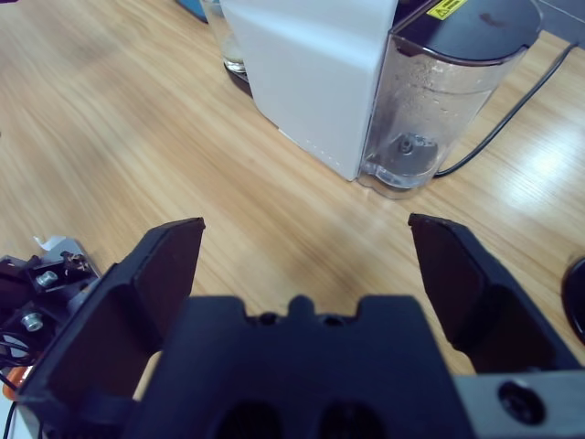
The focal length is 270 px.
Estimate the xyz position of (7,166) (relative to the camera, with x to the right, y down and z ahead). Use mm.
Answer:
(-412, -93, 367)

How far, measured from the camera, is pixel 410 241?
0.949 feet

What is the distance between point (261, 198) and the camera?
0.322 meters

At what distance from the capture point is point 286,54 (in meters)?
0.242

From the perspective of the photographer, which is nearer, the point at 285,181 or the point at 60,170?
the point at 285,181

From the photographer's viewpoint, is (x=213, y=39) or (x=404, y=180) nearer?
(x=404, y=180)

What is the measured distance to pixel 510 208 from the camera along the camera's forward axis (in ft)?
0.973

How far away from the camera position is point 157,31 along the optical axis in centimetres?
46.2

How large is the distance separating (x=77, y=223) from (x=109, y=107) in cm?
18.9

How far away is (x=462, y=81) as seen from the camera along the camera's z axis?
165 millimetres

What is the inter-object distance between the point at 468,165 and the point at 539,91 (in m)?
0.171

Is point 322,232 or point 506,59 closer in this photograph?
point 506,59

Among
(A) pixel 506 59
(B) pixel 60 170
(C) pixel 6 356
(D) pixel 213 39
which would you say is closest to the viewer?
(A) pixel 506 59

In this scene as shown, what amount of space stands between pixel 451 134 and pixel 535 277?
0.176 meters

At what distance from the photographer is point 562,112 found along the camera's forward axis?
1.122 ft

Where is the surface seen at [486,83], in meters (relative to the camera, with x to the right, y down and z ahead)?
(0.116, -0.092, 0.166)

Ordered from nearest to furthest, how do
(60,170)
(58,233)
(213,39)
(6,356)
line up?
(6,356), (58,233), (60,170), (213,39)

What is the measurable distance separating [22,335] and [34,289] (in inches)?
1.63

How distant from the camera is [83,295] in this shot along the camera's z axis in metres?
0.277

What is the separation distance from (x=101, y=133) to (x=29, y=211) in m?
0.137

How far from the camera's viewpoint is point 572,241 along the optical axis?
278mm

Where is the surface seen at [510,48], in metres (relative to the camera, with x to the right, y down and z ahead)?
(0.124, -0.108, 0.155)

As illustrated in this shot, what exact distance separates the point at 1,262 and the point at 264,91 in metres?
0.311
